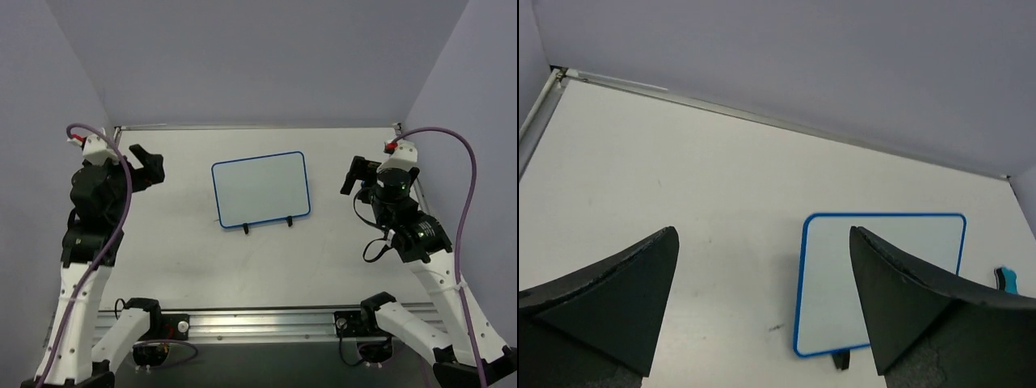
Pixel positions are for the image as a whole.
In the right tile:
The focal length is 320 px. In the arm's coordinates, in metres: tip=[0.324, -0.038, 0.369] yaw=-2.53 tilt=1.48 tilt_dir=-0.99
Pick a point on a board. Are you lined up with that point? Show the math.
Board: at (763, 233)
Where the gripper would land if it went straight down: (684, 344)
Error right in the image ≈ 0.103 m
Error up in the image ≈ 0.185 m
Image right, in the arm's axes = (cos(yaw), sin(yaw)) = (cos(-2.53), sin(-2.53)) = (-0.819, -0.574)
Image up, in the arm's axes = (-sin(yaw), cos(yaw)) = (0.574, -0.819)
Move = error right × image right + error up × image up = 0.103 × (-0.819, -0.574) + 0.185 × (0.574, -0.819) = (0.022, -0.211) m
Goal = tip + move = (0.324, -0.038) + (0.022, -0.211) = (0.346, -0.249) m
Length of the move = √(0.022² + (-0.211)²) = 0.212 m
Lined up (within 0.02 m)? 0.212 ≥ 0.02, so no
